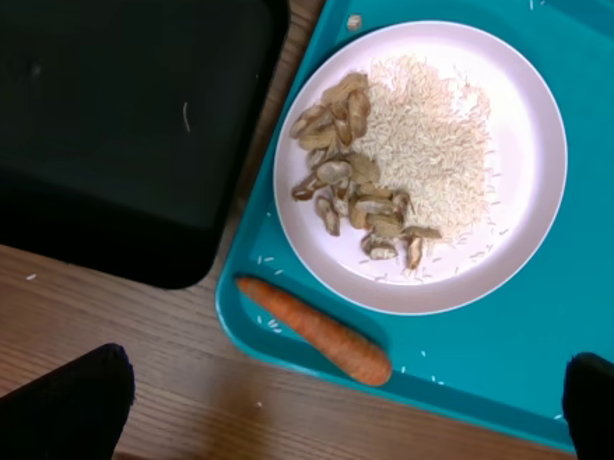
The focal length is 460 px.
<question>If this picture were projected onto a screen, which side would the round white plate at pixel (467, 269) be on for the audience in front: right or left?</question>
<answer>right</answer>
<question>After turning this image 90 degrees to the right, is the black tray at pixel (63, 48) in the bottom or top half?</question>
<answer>top</answer>
